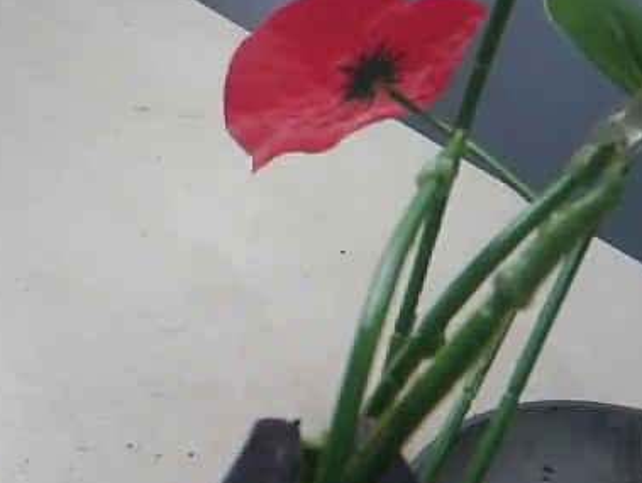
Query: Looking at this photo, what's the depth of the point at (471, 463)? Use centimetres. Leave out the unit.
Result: 30.6
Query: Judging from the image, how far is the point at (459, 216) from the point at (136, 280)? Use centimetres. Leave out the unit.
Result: 22.8
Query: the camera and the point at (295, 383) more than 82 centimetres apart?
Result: nope
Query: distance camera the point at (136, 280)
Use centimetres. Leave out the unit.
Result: 37.8
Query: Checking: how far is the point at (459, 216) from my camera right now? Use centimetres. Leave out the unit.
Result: 52.5
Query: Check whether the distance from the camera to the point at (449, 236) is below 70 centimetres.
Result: yep
